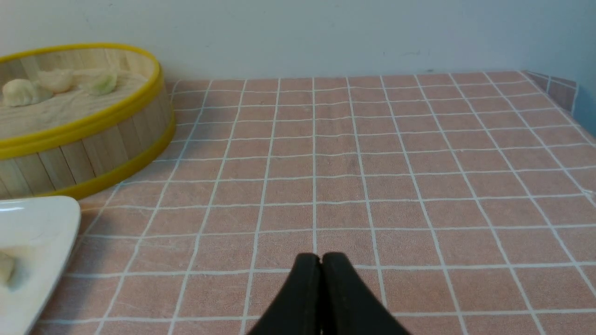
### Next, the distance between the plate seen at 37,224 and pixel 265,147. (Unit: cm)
22.0cm

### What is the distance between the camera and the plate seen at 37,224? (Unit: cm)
35.5cm

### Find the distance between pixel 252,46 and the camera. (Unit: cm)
58.3cm

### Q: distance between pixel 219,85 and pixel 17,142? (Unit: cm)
29.4cm

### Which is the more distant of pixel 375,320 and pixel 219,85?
pixel 219,85

